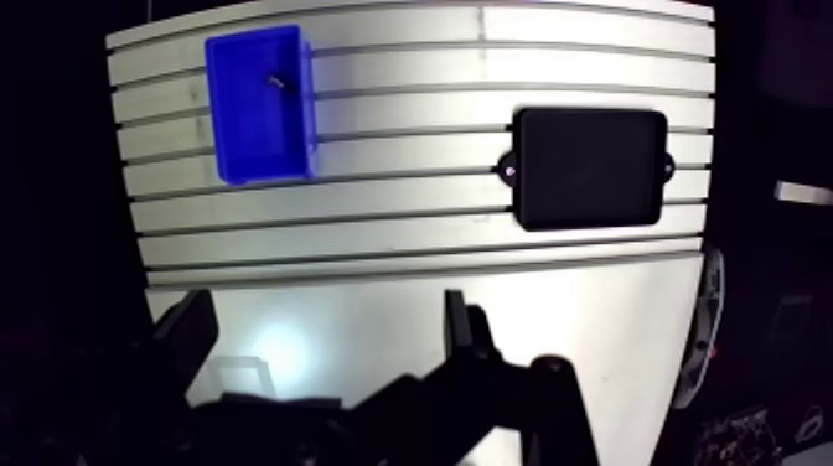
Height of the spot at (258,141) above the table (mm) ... 0
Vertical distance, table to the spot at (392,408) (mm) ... 471
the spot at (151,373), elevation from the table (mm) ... 452
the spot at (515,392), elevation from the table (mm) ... 451
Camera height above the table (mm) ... 551
